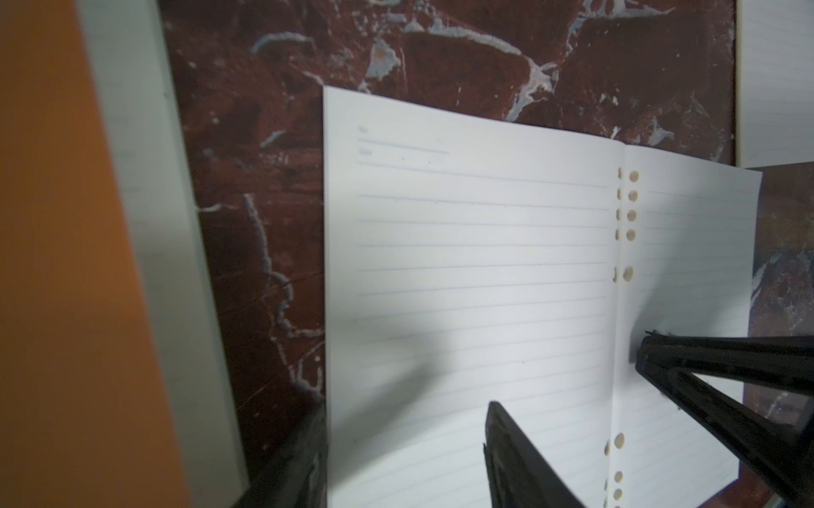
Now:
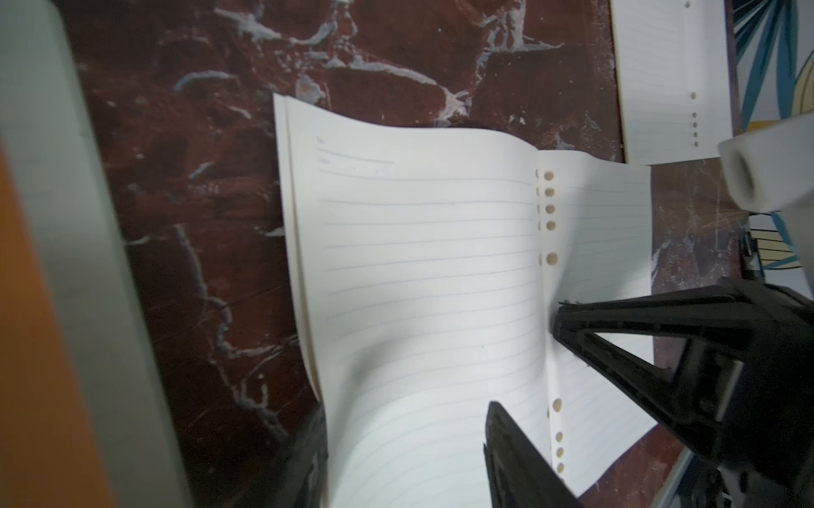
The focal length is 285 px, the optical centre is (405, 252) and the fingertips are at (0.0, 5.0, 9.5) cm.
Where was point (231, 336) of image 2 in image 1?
[291, 314]
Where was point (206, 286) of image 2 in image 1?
[270, 260]
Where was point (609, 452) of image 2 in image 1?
[683, 502]
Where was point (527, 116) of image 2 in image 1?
[621, 95]
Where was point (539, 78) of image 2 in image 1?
[640, 50]
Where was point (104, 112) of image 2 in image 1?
[185, 73]
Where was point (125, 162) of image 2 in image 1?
[202, 126]
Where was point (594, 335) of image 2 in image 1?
[691, 376]
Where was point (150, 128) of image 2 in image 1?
[227, 91]
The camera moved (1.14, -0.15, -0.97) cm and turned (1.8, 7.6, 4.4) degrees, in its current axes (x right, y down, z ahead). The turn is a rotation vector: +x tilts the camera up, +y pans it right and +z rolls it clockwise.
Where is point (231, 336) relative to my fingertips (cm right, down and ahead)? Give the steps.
Match in image 1: (291, 314)
Lens distortion: small
With the camera's turn undone = (291, 314) rotated by (-1.8, -7.6, -4.4) degrees = (249, 339)
Parallax in x = 249 - 231 = 18 px
Pixels from centre = 249 - 405 = -156 px
Depth = (focal length × move right - pixels from centre × move ahead) / parallax = (285 × 1.14 - (-156) × (-0.97)) / 18 = (324.9 - 151.32) / 18 = 173.58 / 18 = 9.6 cm
Right of the camera = (x - centre x) × depth / focal length = (231 - 405) × 9.6 / 285 = -5.9 cm
Down from the camera = (y - centre y) × depth / focal length = (336 - 252) × 9.6 / 285 = 2.8 cm
Offset = (right, down, depth) - fingertips = (-5.9, 2.8, 9.6) - (0.0, 5.0, 9.5) = (-5.9, -2.2, 0.1) cm
Is that point where the fingertips would close? no
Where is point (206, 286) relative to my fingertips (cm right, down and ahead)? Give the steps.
Match in image 1: (270, 260)
Lens distortion: small
With the camera's turn undone = (270, 260) rotated by (-1.8, -7.6, -4.4) degrees = (221, 283)
Parallax in x = 221 - 206 = 15 px
Pixels from centre = 221 - 405 = -184 px
Depth = (focal length × move right - pixels from centre × move ahead) / parallax = (285 × 1.14 - (-184) × (-0.97)) / 15 = (324.9 - 178.48) / 15 = 146.42 / 15 = 9.8 cm
Right of the camera = (x - centre x) × depth / focal length = (206 - 405) × 9.8 / 285 = -6.8 cm
Down from the camera = (y - centre y) × depth / focal length = (286 - 252) × 9.8 / 285 = 1.2 cm
Offset = (right, down, depth) - fingertips = (-6.8, 1.2, 9.8) - (0.0, 5.0, 9.5) = (-6.8, -3.8, 0.3) cm
Is that point where the fingertips would close? no
